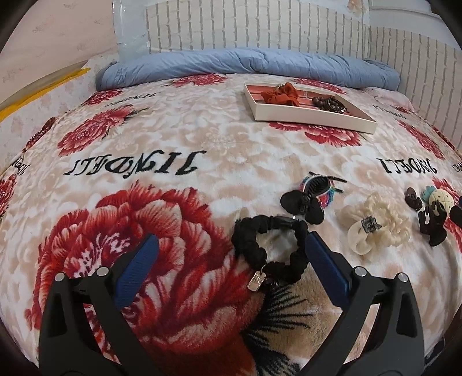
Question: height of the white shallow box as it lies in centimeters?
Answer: 4.6 centimeters

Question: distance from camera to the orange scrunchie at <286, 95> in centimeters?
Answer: 38.1 centimeters

